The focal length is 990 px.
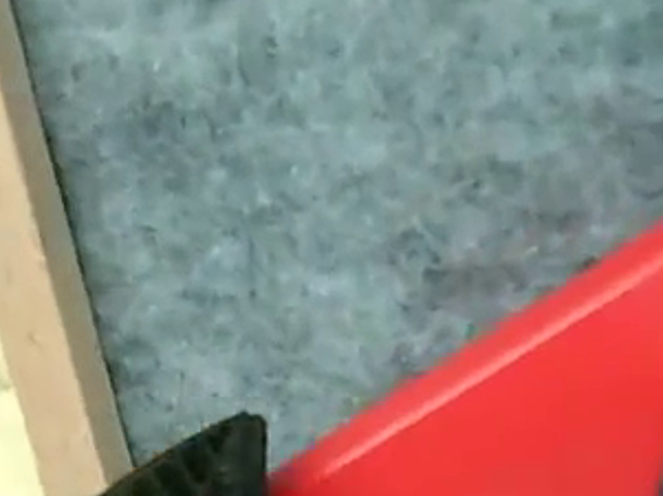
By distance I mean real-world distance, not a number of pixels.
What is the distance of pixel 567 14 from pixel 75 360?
0.076 m

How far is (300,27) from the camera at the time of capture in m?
0.124

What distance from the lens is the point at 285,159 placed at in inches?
5.02

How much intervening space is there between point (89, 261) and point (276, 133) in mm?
32

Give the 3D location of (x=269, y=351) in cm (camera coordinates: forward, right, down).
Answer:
(13.4, -0.8, 1.4)

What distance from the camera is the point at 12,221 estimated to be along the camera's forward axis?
0.415 ft

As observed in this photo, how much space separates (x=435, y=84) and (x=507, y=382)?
0.037m

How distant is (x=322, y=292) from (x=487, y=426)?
0.095 feet

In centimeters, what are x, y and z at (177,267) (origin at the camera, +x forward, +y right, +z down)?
(13.3, -2.1, 0.3)

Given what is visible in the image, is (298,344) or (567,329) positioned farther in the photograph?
(298,344)

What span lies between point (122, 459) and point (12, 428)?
1.6 cm

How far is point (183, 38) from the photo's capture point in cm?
12.6

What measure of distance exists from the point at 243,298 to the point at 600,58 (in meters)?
0.054

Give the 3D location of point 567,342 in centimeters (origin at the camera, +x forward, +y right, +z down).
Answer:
(11.2, 2.7, 1.1)

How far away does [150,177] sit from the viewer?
131 mm

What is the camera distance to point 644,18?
117 mm

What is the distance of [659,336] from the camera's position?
0.111 metres

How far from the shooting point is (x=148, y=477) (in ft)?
0.349

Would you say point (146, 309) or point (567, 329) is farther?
point (146, 309)

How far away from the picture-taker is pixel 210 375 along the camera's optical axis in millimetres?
136
